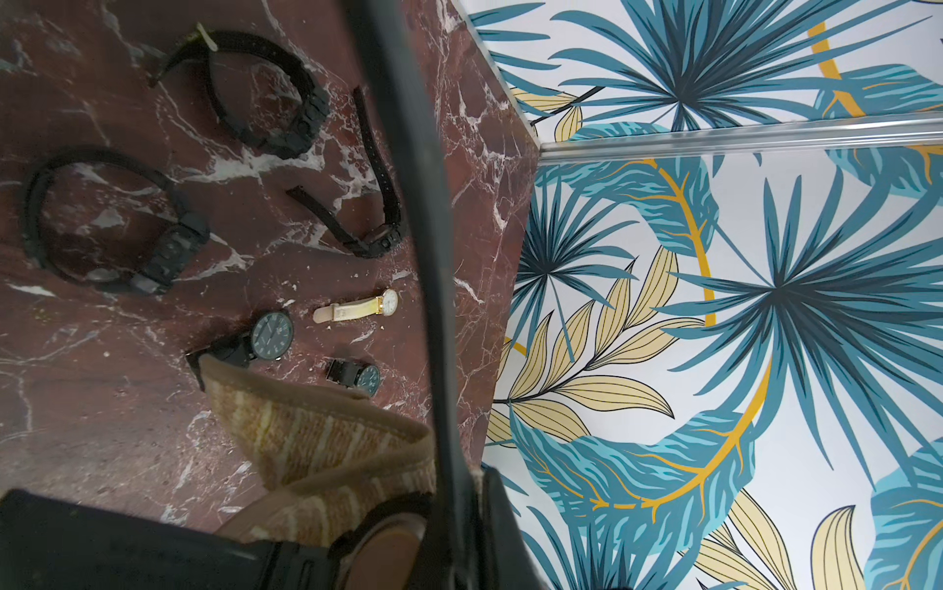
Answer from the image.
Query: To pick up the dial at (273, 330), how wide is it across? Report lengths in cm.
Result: 3.4 cm.
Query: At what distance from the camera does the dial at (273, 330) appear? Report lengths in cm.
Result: 28.5 cm.
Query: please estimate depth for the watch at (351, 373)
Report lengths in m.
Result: 0.348 m.
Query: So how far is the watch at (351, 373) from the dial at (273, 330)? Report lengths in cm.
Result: 9.2 cm.
